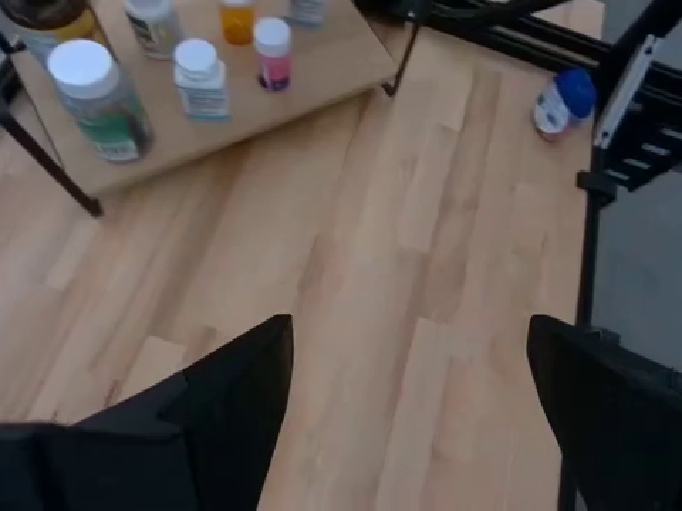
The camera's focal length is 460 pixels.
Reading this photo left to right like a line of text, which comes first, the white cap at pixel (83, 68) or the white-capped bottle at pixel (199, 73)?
the white cap
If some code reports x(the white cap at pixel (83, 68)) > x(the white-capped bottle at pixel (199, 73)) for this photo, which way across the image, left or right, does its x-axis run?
left
